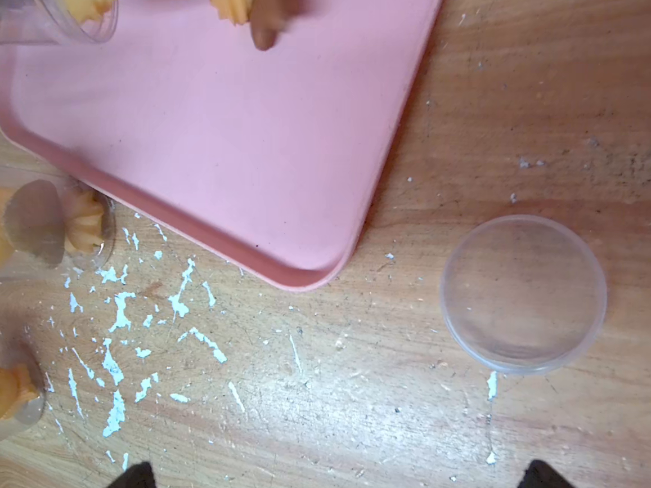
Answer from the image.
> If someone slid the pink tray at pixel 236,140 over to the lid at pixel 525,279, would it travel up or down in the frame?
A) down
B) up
A
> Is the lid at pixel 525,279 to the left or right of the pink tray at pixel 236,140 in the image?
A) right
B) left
A
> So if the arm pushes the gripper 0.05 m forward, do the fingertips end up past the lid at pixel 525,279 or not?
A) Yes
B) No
B
